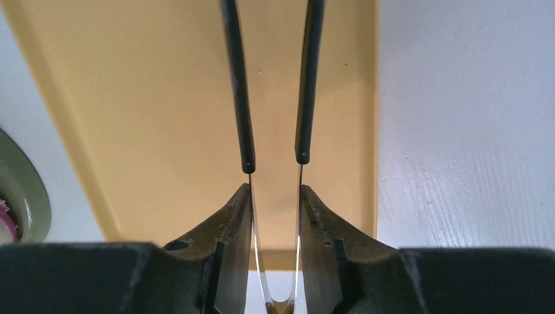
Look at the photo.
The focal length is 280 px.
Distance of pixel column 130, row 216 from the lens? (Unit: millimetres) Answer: 238mm
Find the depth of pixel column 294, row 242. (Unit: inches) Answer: 9in
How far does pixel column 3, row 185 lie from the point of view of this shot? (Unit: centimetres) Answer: 23cm
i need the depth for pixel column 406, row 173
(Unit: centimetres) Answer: 19cm
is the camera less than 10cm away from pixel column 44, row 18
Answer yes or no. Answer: no
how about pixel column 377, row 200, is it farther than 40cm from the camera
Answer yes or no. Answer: no
